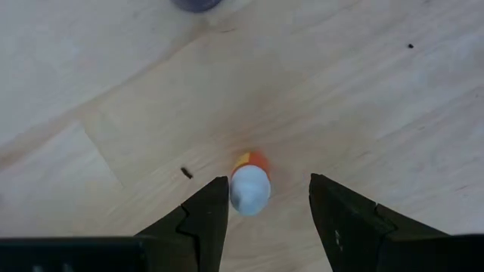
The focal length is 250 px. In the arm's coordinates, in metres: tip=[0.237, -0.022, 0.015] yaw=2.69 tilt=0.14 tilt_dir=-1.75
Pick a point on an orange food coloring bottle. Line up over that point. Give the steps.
Orange food coloring bottle: at (251, 185)
Where the gripper would land: (266, 181)
Offset right in the image ≈ -0.007 m
Offset up in the image ≈ 0.001 m
Image right, in the arm's axes = (cos(yaw), sin(yaw)) = (cos(2.69), sin(2.69)) = (-0.900, 0.436)
Image up, in the arm's axes = (-sin(yaw), cos(yaw)) = (-0.436, -0.900)
Move = offset right · image right + offset up · image up = -0.007 · (-0.900, 0.436) + 0.001 · (-0.436, -0.900) = (0.006, -0.004) m
Target = tip + move = (0.237, -0.022) + (0.006, -0.004) = (0.243, -0.026) m
Distance to move = √(0.006² + (-0.004)²) = 0.007 m
Lined up before moving (within 0.02 m)? 0.007 < 0.02, so yes
